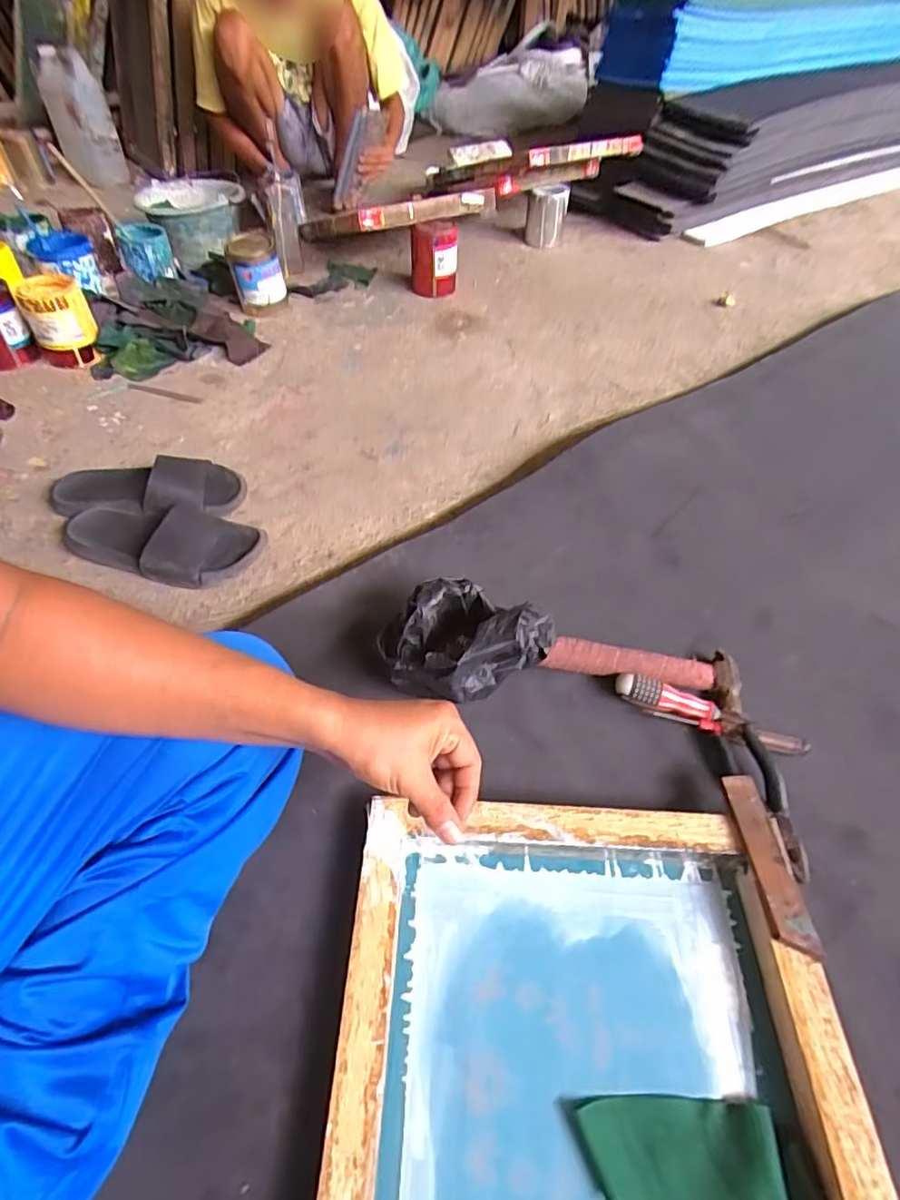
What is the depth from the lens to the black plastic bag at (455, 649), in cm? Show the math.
Opposite edges: (377, 640), (555, 640)
Physical size across the line of sight ≈ 20.1 cm
Size in the image = 555 − 377 = 178 px
Focal length ≈ 580 px
Depth = focal length × physical size ÷ size in the image = 580 × 20.1 ÷ 178 = 65.5 cm
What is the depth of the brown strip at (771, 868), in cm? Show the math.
Opposite edges: (738, 776), (803, 954)
Physical size across the line of sight ≈ 17.0 cm
Size in the image = √((803 − 738)² + (954 − 776)²) = 189 px
Depth = focal length × physical size ÷ size in the image = 580 × 17.0 ÷ 189 = 52.2 cm
